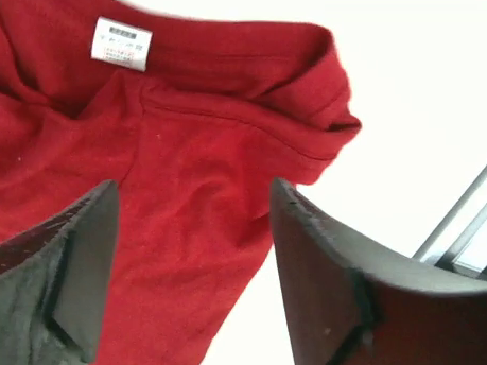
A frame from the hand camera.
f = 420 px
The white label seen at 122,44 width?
Around 26 mm across.
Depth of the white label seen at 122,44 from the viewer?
Depth: 197 mm.
